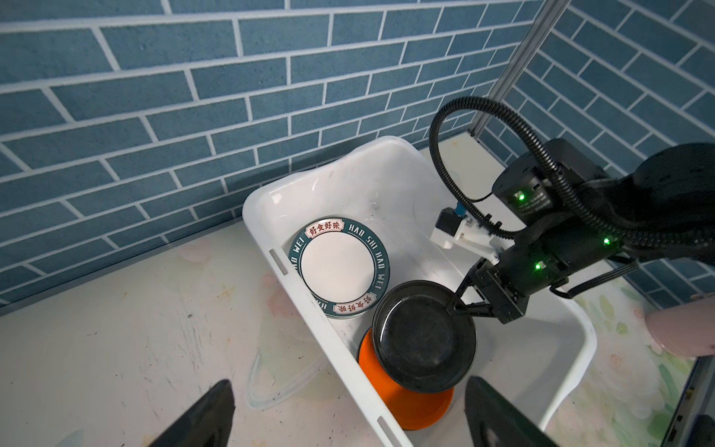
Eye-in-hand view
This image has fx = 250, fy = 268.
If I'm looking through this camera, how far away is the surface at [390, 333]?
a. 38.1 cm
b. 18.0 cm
a. 38.1 cm
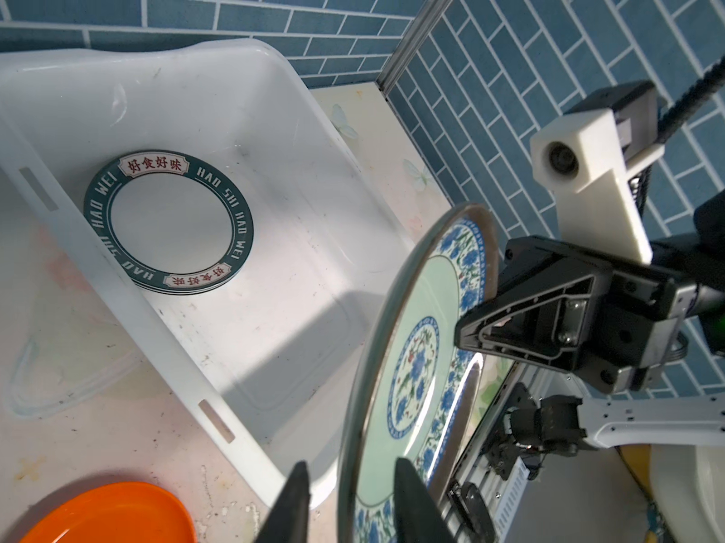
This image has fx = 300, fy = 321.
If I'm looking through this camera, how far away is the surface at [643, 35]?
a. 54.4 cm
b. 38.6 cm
a. 54.4 cm
